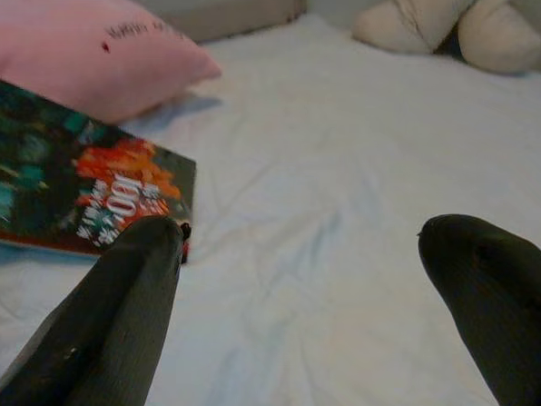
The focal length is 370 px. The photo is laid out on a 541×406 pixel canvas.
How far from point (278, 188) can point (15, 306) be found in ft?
0.871

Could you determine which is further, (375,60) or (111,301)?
(375,60)

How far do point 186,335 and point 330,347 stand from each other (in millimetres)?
108

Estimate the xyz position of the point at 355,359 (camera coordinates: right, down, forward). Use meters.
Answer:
(0.063, 0.115, 0.273)

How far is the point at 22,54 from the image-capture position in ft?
1.177

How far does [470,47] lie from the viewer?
0.917 m

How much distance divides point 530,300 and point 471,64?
1.053 metres

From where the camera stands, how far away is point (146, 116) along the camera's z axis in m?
0.532

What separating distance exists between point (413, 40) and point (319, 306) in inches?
34.99

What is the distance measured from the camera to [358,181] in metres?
0.461

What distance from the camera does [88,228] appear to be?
315 millimetres

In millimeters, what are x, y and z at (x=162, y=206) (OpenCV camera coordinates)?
(-105, 4, 364)

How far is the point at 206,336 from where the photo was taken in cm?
27.9

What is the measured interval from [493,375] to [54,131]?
382 millimetres

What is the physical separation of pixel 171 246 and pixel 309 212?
12.33 inches

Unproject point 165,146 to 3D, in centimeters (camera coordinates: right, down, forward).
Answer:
(-13.4, -7.2, 47.5)

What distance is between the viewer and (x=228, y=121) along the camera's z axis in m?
0.554

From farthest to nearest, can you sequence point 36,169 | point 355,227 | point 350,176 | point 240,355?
point 350,176
point 355,227
point 36,169
point 240,355

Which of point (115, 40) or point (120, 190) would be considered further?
point (115, 40)

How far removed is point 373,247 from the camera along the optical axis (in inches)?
14.47

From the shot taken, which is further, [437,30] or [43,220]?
[437,30]

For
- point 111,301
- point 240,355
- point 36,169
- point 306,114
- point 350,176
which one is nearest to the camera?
point 111,301

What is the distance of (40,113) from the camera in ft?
1.143
